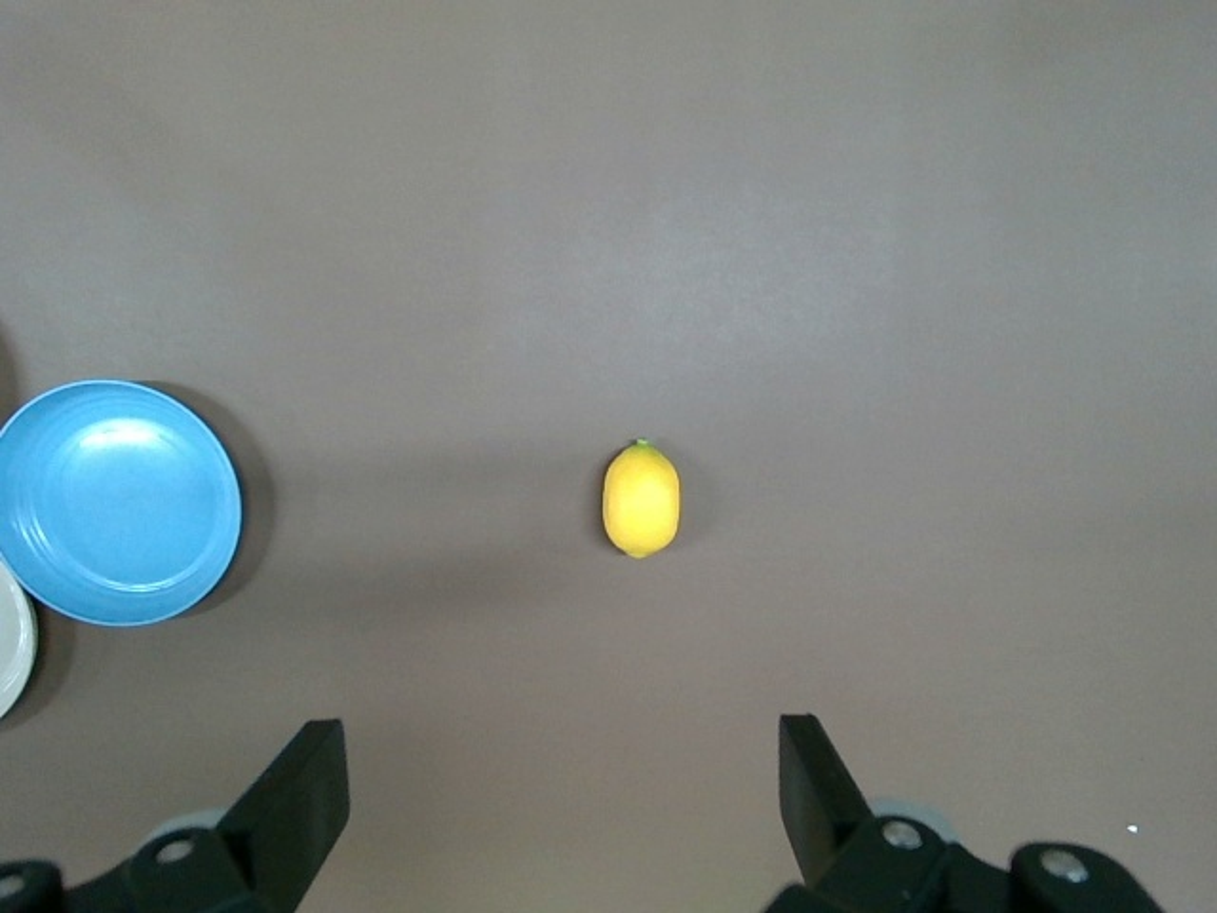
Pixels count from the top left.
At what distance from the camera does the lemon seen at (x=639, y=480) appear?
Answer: Roughly 55.1 centimetres from the viewpoint.
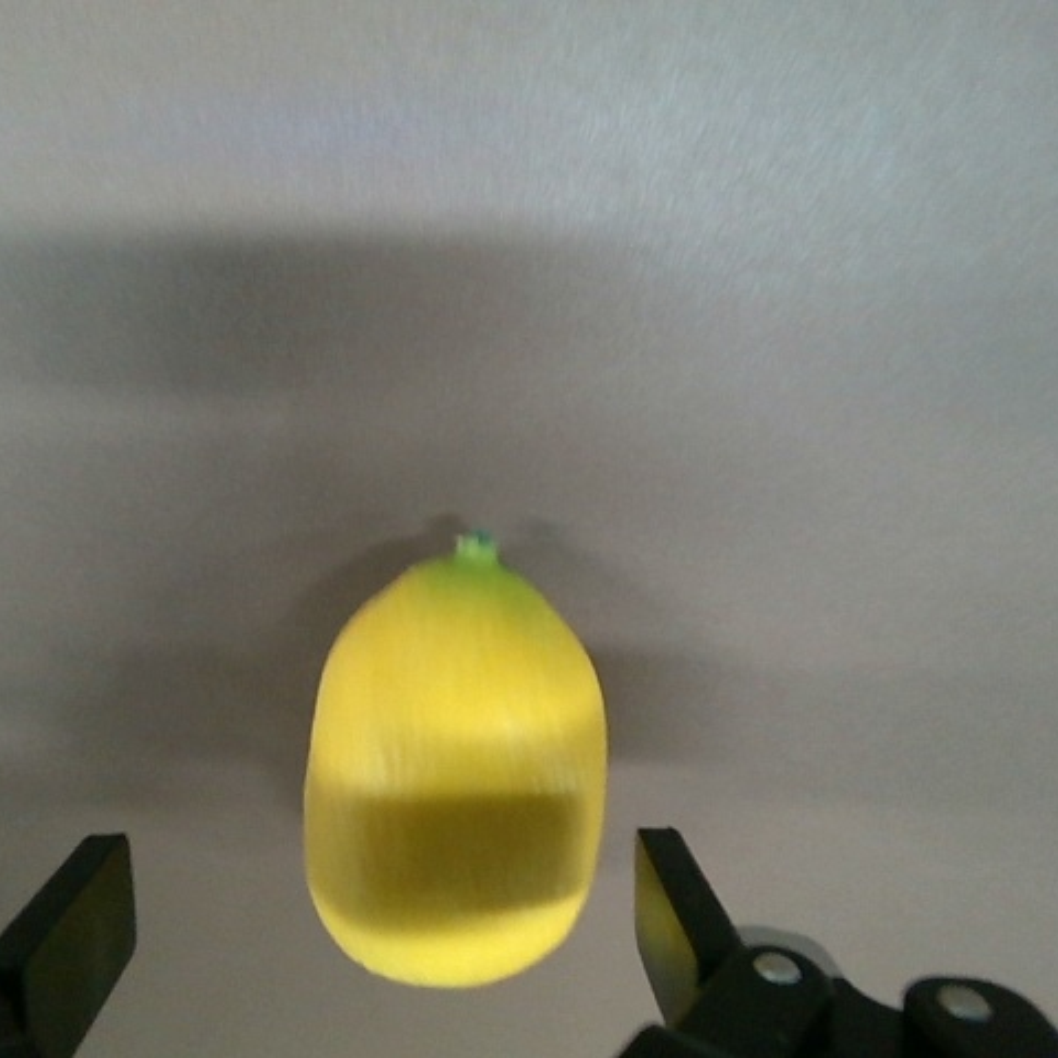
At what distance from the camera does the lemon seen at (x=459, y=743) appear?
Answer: Roughly 14.5 centimetres from the viewpoint.
